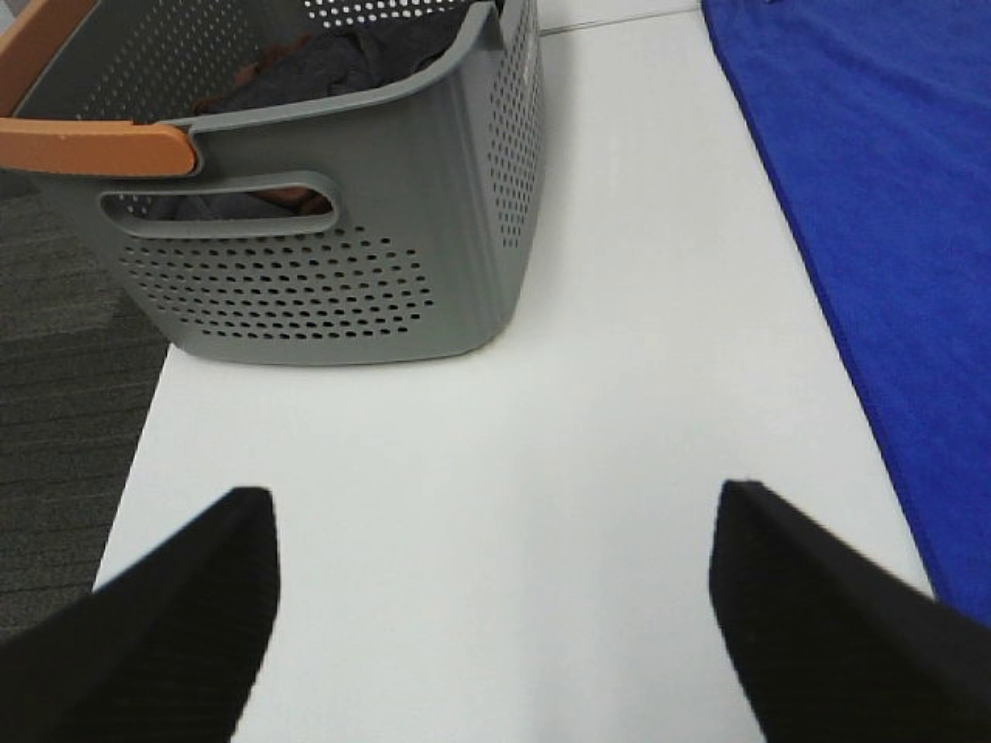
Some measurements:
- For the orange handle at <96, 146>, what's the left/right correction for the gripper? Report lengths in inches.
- 6.5 in left
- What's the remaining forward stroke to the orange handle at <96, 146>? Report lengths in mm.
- 239 mm
